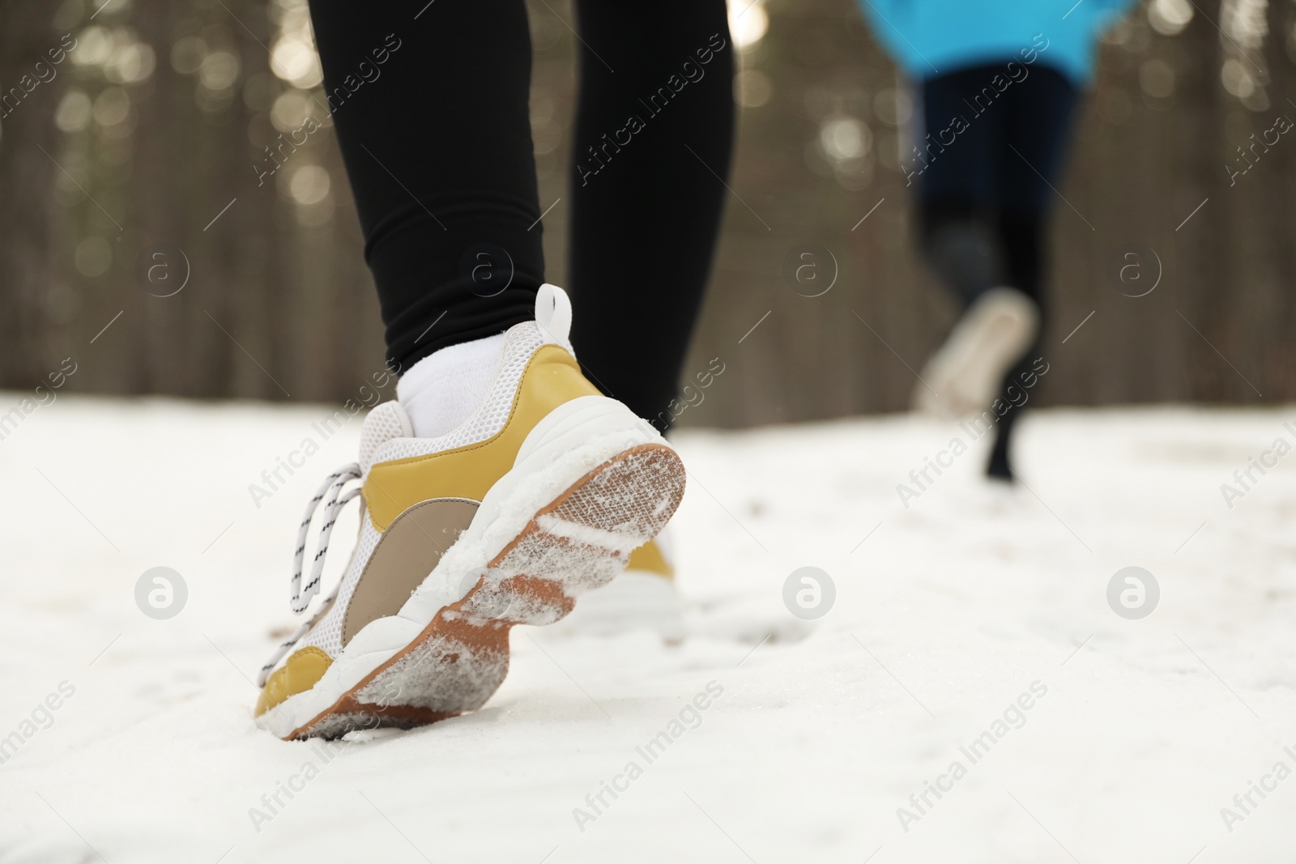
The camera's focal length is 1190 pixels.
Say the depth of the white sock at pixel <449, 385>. 55.9 centimeters
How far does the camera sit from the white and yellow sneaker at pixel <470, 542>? 52.0 centimeters
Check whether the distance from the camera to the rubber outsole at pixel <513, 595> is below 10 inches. no
